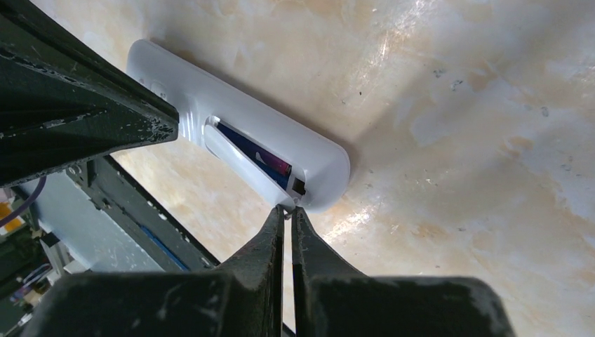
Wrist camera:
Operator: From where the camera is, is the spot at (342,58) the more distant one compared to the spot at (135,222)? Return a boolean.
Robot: False
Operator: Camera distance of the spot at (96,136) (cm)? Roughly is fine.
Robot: 14 cm.
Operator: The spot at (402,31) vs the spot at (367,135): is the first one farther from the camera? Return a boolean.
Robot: False
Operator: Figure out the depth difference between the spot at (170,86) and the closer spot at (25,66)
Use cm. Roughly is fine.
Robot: 6 cm.
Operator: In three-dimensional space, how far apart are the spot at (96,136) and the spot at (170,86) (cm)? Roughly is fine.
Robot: 4 cm.
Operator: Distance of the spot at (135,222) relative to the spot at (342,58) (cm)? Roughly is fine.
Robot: 32 cm.
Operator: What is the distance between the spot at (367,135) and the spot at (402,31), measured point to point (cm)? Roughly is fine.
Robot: 5 cm.
